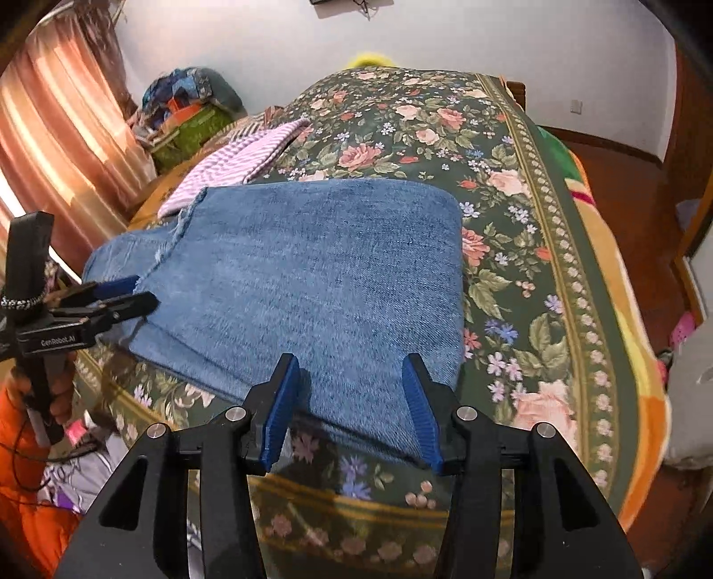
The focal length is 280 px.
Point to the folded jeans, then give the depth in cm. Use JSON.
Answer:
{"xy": [311, 276], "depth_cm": 15.7}

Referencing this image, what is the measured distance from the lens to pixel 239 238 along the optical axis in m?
0.193

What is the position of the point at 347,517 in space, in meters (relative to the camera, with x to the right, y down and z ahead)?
(0.000, 0.097, 0.092)

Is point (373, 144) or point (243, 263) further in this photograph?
point (373, 144)

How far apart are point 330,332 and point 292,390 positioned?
38 millimetres

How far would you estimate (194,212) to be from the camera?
223mm

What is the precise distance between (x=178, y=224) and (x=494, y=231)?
1.003ft

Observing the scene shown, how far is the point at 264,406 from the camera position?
0.081 metres

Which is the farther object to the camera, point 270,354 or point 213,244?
point 213,244

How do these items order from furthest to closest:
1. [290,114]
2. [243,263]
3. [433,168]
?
[290,114] > [433,168] > [243,263]

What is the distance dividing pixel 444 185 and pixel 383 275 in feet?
0.681

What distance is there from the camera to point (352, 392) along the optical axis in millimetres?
114

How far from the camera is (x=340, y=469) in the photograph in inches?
4.19

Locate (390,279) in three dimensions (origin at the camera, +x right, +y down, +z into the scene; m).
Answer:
(0.022, -0.009, 0.142)

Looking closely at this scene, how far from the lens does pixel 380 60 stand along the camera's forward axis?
107.7cm

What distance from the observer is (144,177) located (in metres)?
1.319

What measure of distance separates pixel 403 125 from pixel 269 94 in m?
1.546

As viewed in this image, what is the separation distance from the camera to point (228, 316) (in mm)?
151

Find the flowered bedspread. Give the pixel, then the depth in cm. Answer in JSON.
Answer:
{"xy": [445, 124], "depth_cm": 34.2}
